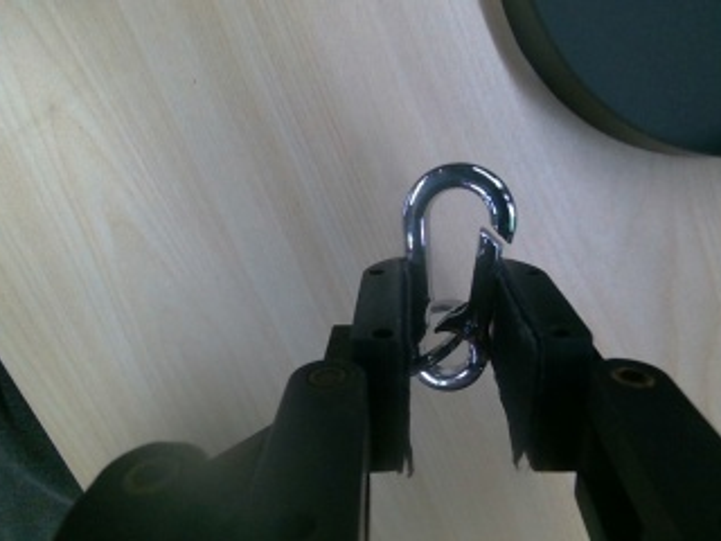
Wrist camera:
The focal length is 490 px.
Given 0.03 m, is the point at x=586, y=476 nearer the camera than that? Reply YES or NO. NO
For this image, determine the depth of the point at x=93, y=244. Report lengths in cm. Around 19.2 cm.
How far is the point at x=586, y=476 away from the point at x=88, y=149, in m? Looks like 0.189 m.
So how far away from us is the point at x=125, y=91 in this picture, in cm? It's about 17.9 cm away.
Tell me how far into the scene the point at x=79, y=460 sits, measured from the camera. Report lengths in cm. It's 21.5 cm away.
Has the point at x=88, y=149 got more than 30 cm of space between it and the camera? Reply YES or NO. NO
